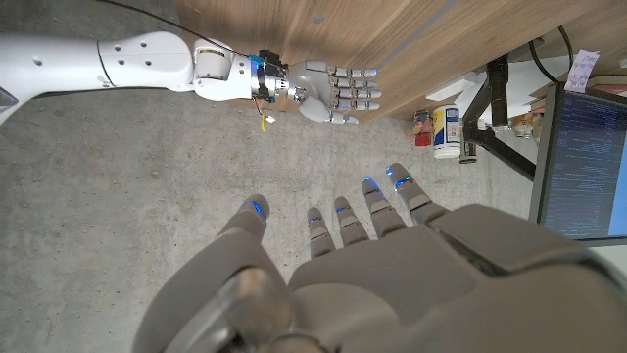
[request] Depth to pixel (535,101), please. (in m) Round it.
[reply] 0.93
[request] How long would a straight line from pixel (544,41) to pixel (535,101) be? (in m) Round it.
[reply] 0.52
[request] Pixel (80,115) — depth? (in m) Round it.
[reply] 0.67
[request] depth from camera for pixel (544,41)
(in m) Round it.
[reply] 0.56
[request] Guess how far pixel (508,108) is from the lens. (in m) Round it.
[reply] 1.01
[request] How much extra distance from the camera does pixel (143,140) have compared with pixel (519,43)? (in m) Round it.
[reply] 0.22
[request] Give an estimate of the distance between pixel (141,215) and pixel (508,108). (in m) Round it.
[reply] 1.56
